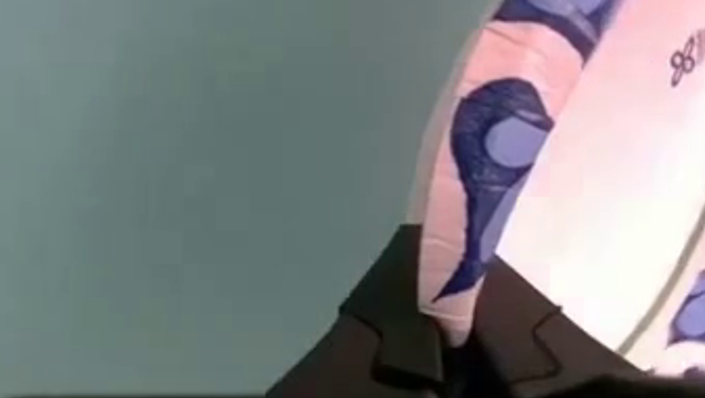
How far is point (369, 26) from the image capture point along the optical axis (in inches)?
8.28

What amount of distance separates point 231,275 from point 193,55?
0.192 feet

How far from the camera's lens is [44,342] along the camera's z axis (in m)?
0.155

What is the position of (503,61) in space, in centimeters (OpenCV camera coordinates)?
(1.7, -1.5, 7.4)

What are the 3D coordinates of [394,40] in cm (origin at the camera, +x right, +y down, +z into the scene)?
(1.4, -5.1, 21.6)

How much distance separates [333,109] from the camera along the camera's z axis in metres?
0.202

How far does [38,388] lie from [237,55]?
0.094m

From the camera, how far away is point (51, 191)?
155 mm

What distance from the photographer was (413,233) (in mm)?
104

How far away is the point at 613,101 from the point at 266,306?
0.104 metres

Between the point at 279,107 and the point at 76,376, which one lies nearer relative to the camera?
the point at 76,376

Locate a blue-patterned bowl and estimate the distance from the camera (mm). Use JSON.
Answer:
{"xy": [662, 97], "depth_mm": 156}

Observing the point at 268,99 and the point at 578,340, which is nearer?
the point at 578,340

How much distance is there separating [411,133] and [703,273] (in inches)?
3.70

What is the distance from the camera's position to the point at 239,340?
184 millimetres

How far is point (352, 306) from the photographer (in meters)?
0.079

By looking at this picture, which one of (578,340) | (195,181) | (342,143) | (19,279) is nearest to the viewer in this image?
(578,340)

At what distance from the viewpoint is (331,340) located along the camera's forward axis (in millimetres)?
71
